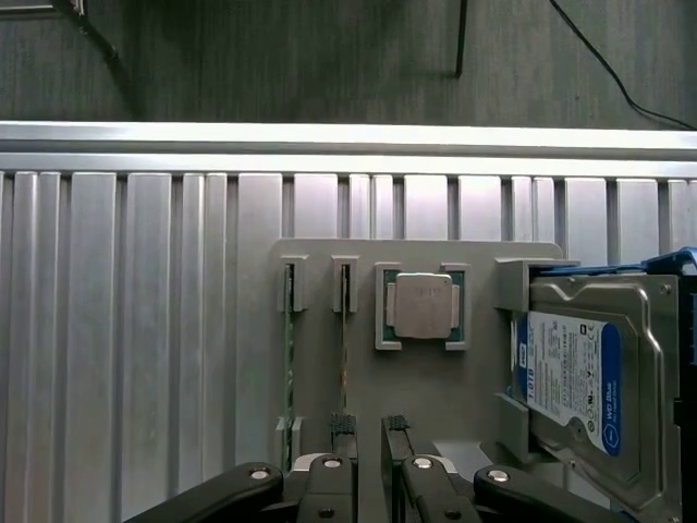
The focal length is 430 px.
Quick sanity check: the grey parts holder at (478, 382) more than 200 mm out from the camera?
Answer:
Yes.
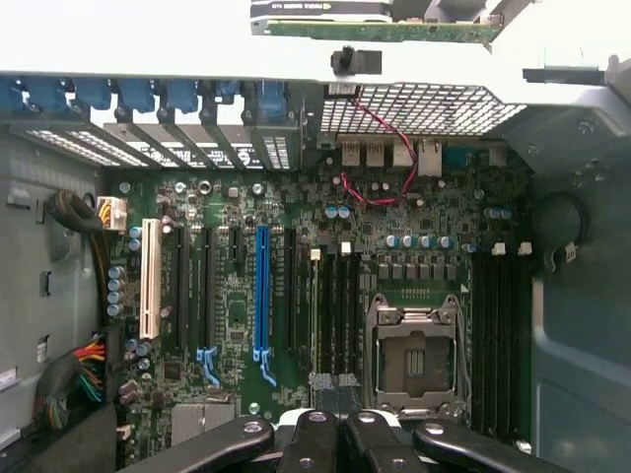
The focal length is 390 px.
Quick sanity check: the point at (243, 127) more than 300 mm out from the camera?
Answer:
No.
